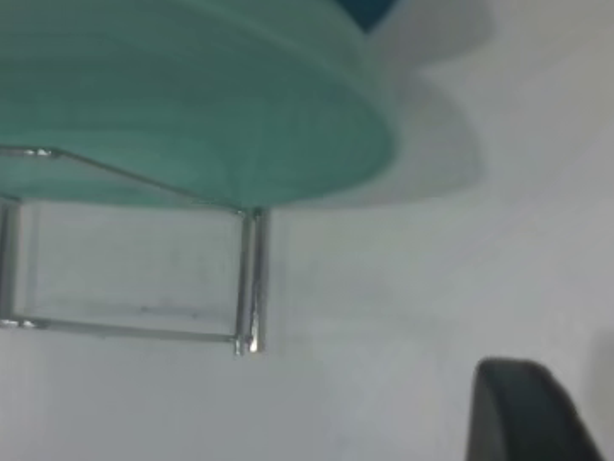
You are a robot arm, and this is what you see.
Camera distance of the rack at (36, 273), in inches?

12.7 inches

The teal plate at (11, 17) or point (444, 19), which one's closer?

The teal plate at (11, 17)

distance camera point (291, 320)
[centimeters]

30.1 centimeters

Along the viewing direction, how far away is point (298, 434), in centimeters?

29.7 centimeters

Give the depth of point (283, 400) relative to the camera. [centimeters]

29.9 centimeters

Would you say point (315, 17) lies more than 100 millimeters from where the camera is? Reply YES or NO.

YES

